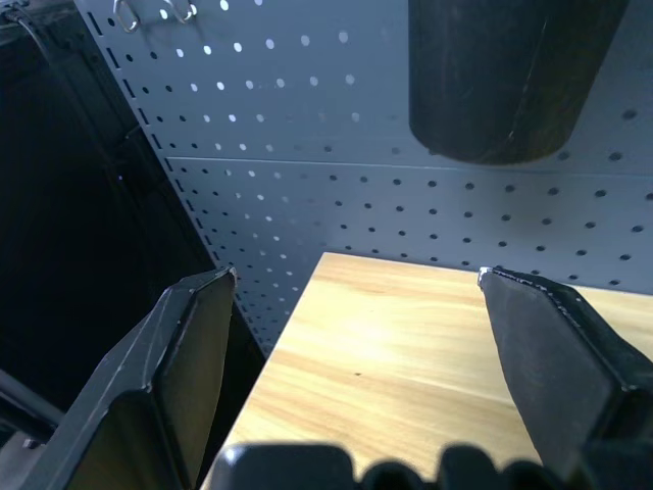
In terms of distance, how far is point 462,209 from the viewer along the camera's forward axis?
309mm

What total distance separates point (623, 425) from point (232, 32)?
29.7 centimetres

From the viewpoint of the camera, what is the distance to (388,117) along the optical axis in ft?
0.903

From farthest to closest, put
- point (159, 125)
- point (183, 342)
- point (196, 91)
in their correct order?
1. point (159, 125)
2. point (196, 91)
3. point (183, 342)

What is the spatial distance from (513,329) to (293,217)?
1.078 ft

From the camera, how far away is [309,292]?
1.210ft

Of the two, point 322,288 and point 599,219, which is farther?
point 322,288

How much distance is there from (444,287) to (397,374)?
0.291ft

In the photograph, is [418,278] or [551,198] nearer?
[551,198]

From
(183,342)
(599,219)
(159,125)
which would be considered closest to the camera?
(183,342)

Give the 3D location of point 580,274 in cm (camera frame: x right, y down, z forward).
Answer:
(19.4, 2.0, 30.6)

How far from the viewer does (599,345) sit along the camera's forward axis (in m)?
0.066

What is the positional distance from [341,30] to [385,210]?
149 millimetres

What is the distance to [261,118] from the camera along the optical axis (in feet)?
1.062

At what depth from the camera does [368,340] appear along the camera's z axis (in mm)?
320

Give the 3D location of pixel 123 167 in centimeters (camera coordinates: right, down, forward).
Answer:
(-24.2, -9.5, 47.7)

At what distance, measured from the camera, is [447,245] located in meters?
0.343

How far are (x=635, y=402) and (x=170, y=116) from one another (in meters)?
0.391

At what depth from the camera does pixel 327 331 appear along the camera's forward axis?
336 mm

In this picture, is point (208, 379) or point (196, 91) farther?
point (196, 91)

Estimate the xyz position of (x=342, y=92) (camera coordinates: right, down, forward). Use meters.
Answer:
(0.010, -0.106, 0.274)

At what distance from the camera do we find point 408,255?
0.373m

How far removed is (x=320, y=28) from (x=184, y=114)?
16.9 cm
